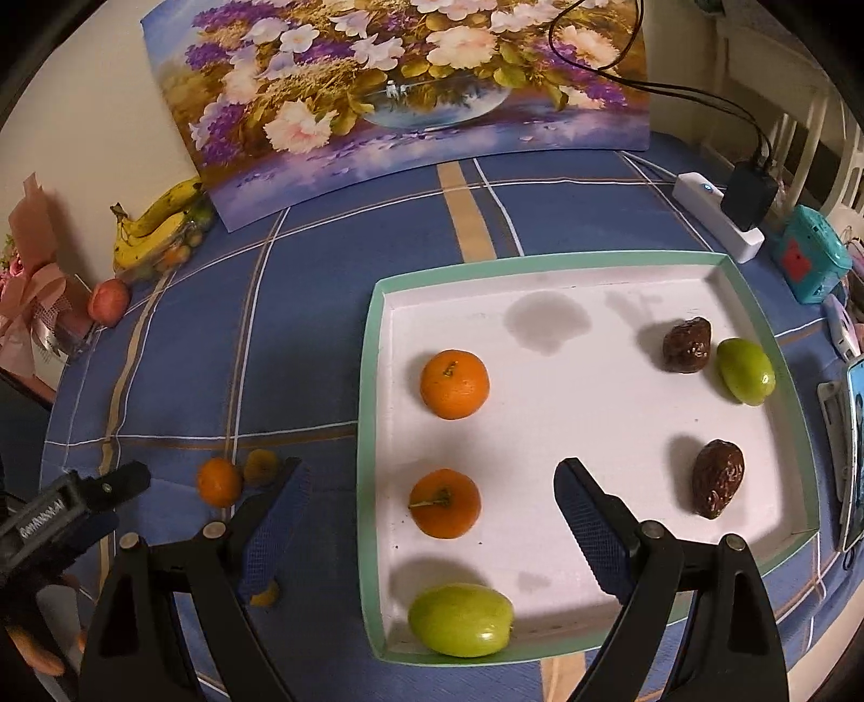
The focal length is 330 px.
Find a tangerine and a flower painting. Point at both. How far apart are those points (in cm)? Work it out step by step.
Tangerine: at (454, 378), depth ≈ 17.1 cm
Flower painting: at (292, 101), depth ≈ 25.1 cm
Offset in the image plane ≈ 34.5 cm
Depth offset = 25.1 − 17.1 = 8.0 cm
Total distance = √(offset in the image plane² + depth offset²) = √(34.5² + 8.0²) = 35.4 cm
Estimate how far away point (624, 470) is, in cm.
15.8
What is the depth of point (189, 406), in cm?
23.8
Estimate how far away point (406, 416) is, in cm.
19.9
